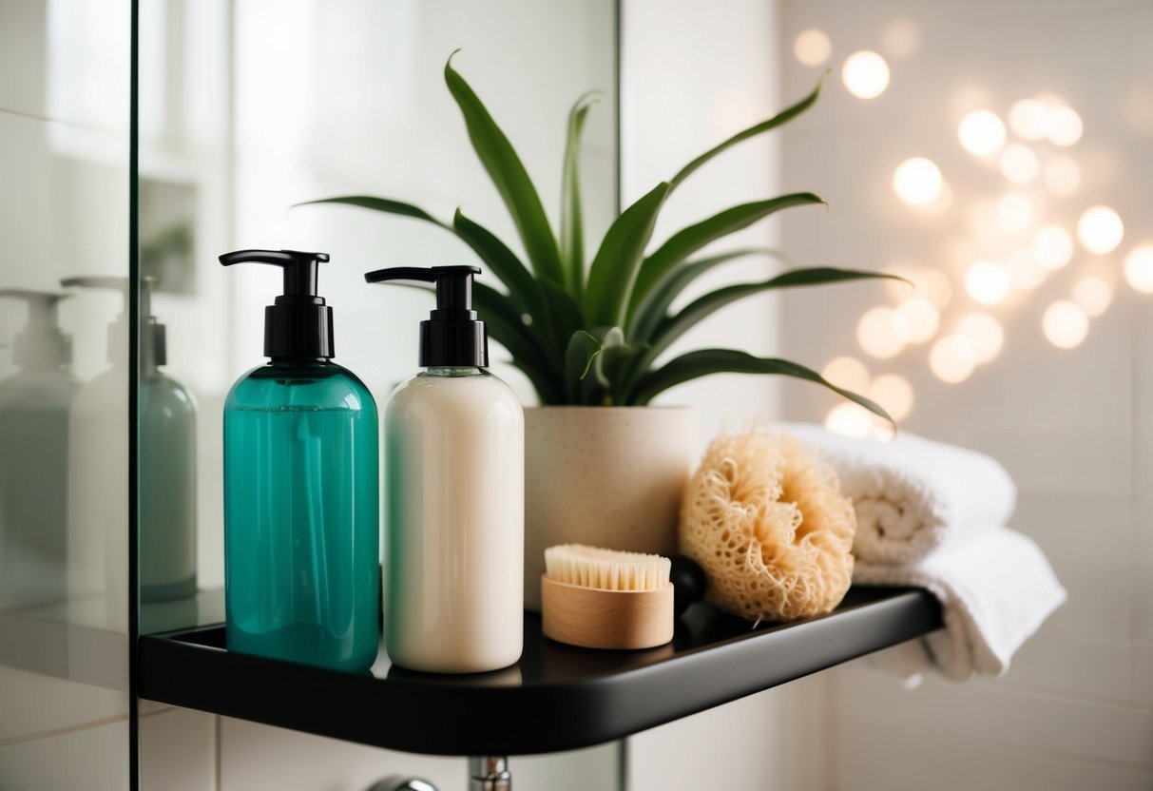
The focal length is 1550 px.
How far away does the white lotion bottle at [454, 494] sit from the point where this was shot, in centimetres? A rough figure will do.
70

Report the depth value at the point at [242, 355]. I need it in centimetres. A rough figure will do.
82

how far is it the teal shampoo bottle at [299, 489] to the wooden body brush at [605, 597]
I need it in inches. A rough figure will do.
6

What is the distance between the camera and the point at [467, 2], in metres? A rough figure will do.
0.98

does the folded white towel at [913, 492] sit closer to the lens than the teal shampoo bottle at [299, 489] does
no

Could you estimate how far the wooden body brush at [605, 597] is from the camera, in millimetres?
734

